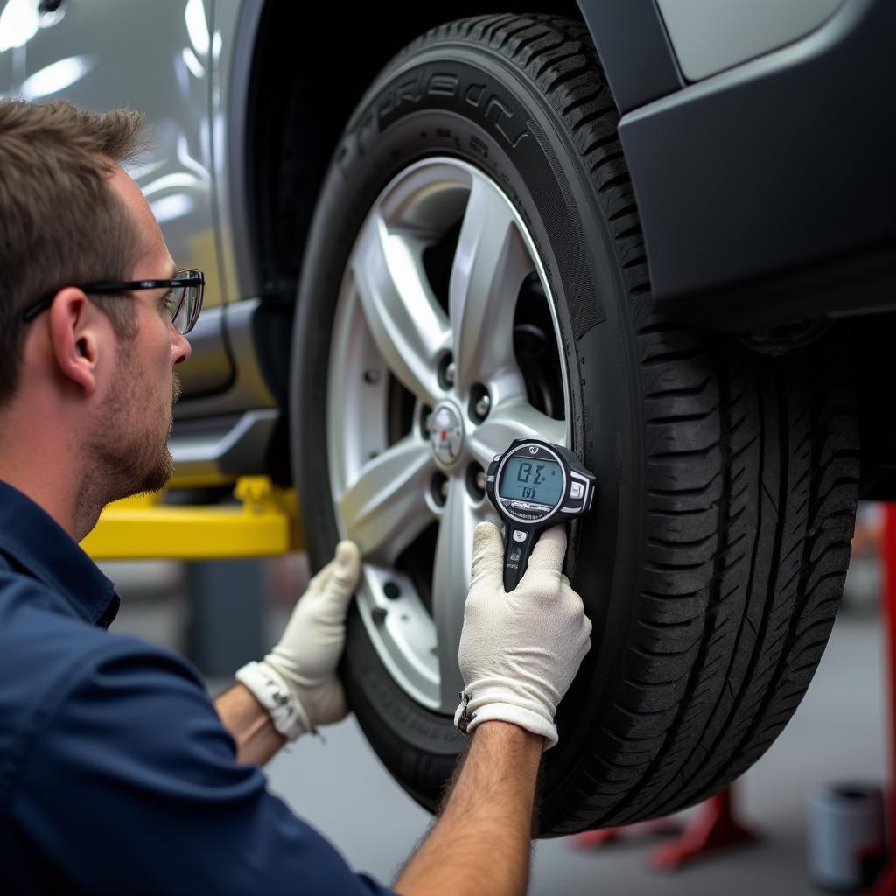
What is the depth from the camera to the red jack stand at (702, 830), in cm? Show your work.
Edges: (655, 865), (746, 826)
True size parallel to the image plane ≈ 30.5 cm
Size in the image = √((746 − 655)² + (865 − 826)²) = 99 px
Focal length ≈ 1090 px
Depth = focal length × true size / size in the image = 1090 × 30.5 / 99 = 335.8 cm
